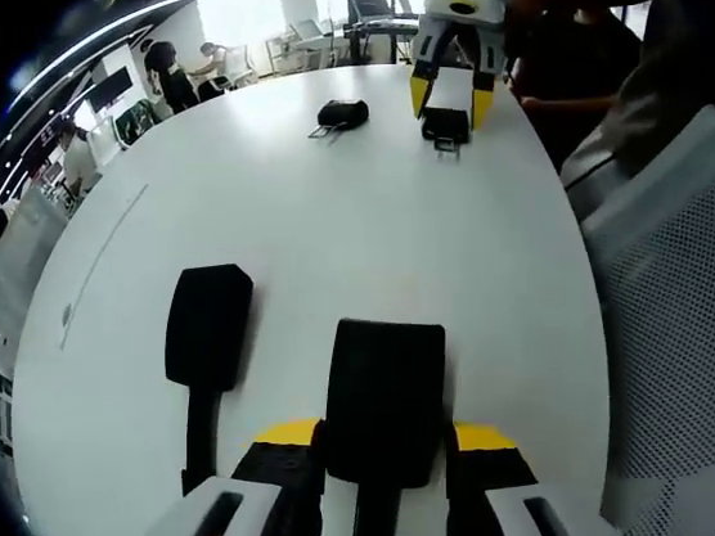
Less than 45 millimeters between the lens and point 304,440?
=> No
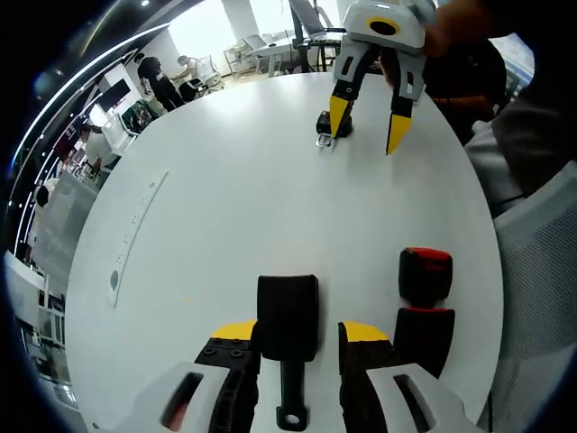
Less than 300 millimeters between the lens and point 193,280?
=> Yes
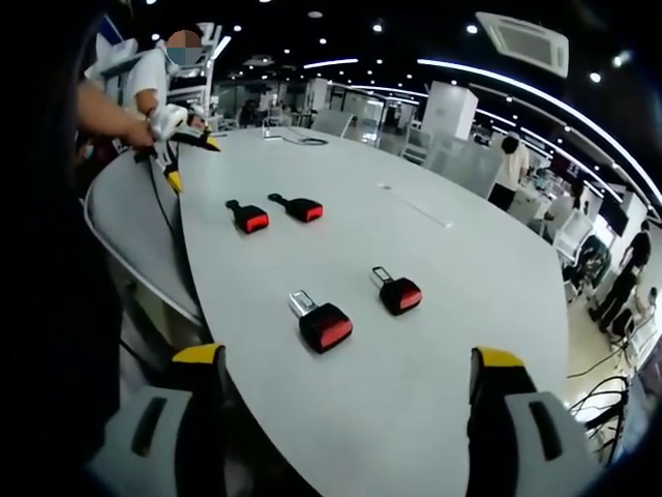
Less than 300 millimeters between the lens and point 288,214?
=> No
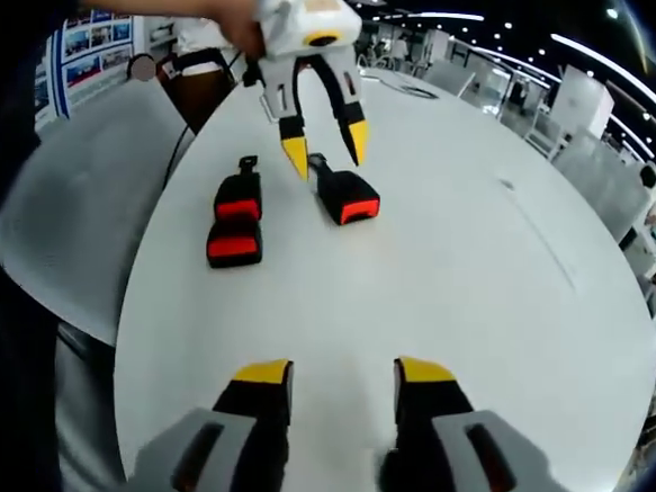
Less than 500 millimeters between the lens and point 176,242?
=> Yes
